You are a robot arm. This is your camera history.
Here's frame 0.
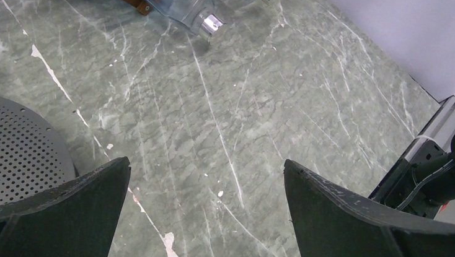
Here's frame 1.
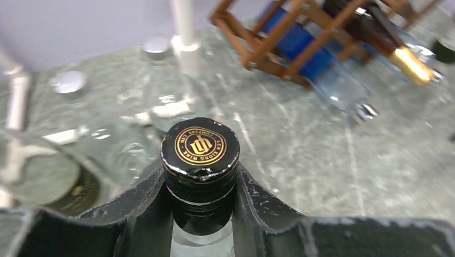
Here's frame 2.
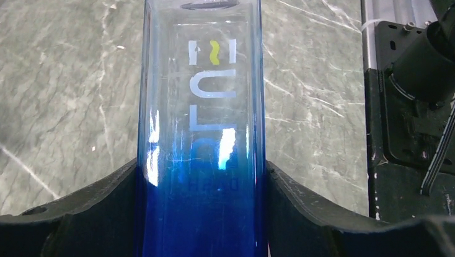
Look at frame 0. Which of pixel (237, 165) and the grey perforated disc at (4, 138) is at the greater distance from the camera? Pixel (237, 165)
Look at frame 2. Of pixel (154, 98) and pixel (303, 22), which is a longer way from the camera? Pixel (303, 22)
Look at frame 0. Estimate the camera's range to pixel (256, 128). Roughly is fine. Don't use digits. Thirty-nine centimetres
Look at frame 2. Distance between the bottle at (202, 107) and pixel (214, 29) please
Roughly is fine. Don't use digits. Four centimetres
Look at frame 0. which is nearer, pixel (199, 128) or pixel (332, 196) Pixel (332, 196)
